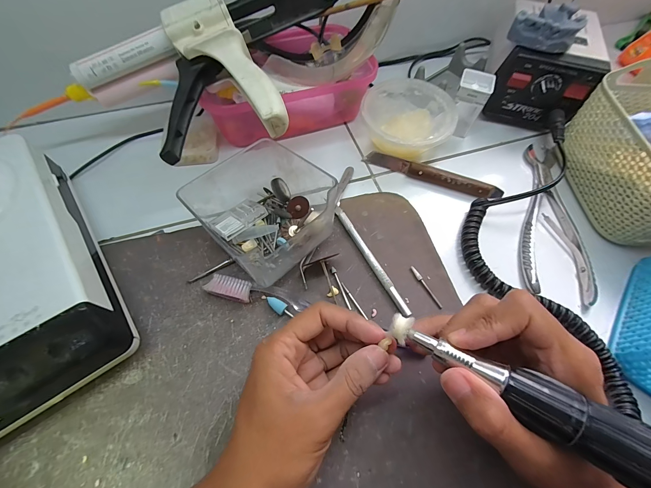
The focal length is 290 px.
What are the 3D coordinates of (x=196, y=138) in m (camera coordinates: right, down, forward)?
(-0.145, -0.119, 0.327)

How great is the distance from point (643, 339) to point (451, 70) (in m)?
0.37

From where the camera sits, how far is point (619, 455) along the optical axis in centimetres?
12.6

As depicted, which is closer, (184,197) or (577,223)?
(184,197)

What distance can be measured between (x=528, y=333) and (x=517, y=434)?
49mm

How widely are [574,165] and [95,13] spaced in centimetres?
68.4

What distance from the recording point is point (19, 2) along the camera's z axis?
374 millimetres

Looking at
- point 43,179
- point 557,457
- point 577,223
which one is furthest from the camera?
point 577,223

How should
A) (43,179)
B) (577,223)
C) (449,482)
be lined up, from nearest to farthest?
(449,482), (43,179), (577,223)

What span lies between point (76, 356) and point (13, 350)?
0.099 feet

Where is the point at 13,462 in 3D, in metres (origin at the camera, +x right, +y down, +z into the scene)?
(-0.210, 0.147, 0.195)

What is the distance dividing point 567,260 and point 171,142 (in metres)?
0.38

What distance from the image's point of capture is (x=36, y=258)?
0.19 meters

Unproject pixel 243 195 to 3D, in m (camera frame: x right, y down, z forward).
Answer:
(-0.079, -0.047, 0.280)

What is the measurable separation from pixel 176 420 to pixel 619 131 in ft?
1.46

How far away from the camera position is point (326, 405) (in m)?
0.16

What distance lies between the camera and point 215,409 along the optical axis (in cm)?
21.5

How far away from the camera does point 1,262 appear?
0.621 ft

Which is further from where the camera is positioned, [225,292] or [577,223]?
[577,223]

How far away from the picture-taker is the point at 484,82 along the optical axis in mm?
321

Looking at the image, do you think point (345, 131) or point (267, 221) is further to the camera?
point (345, 131)

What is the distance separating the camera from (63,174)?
274mm

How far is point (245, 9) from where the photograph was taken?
0.883ft
